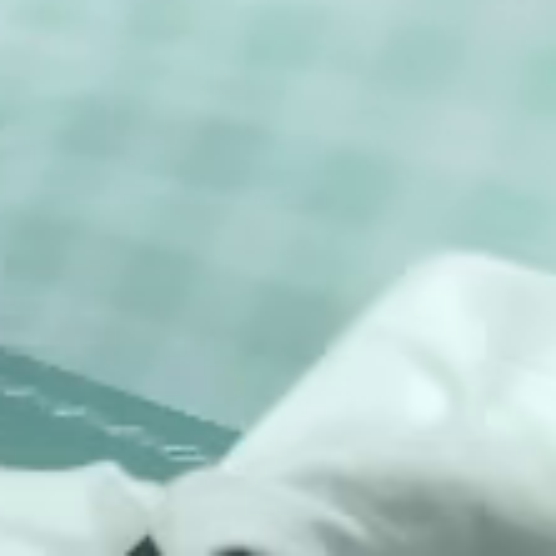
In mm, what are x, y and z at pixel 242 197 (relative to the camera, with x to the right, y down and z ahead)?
(-18, -41, 597)

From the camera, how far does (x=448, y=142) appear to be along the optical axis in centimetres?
57.8

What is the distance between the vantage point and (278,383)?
552 mm

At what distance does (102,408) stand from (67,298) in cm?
6.7

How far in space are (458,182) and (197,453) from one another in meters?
0.181

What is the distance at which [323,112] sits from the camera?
604 mm

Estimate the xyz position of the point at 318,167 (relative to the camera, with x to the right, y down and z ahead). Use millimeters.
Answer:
(20, -56, 592)

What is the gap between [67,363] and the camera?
0.589 meters

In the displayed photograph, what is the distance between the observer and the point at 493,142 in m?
0.571

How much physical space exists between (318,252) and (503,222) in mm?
89

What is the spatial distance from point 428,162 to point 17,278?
0.225m

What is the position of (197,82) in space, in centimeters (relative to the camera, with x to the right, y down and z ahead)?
(-4.4, -10.7, 63.3)

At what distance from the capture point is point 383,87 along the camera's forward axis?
1.971 feet

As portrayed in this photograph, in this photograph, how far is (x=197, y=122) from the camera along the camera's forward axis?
2.042 ft

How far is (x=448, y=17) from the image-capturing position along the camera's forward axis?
0.609 m

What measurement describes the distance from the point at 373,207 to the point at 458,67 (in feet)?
0.280

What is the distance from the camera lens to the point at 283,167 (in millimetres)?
598
